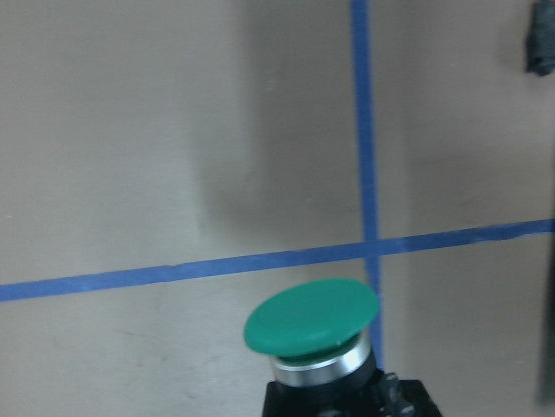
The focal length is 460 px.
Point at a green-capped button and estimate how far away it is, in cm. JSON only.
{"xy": [312, 317], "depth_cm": 14.4}
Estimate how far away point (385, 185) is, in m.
0.279
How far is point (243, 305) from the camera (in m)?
0.285
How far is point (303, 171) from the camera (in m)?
0.270
